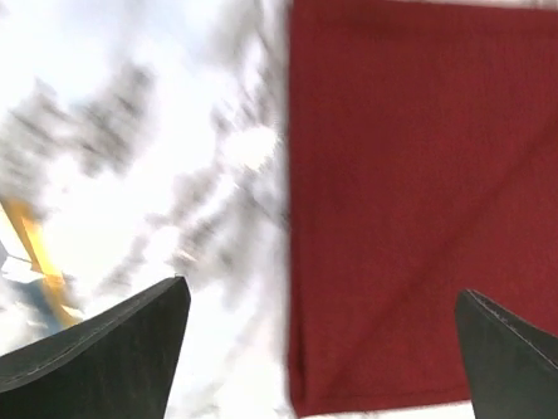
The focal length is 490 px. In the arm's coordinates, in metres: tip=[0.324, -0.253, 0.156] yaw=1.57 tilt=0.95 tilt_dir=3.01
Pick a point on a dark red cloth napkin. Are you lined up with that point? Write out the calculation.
Dark red cloth napkin: at (473, 140)
Spot straight below the gripper: (281, 288)
Gap right in the picture ≈ 0.118 m
Gap up in the picture ≈ 0.092 m
Picture right, in the arm's axes = (cos(yaw), sin(yaw)) = (cos(1.57), sin(1.57)) = (0.001, 1.000)
Picture up, in the arm's axes = (-sin(yaw), cos(yaw)) = (-1.000, 0.001)
Move = gap right × picture right + gap up × picture up = 0.118 × (0.001, 1.000) + 0.092 × (-1.000, 0.001) = (-0.092, 0.118) m
Target = tip + move = (0.324, -0.253) + (-0.092, 0.118) = (0.232, -0.135) m
Length of the move = √((-0.092)² + 0.118²) = 0.150 m
Lined up (within 0.02 m)? 0.150 ≥ 0.02, so no
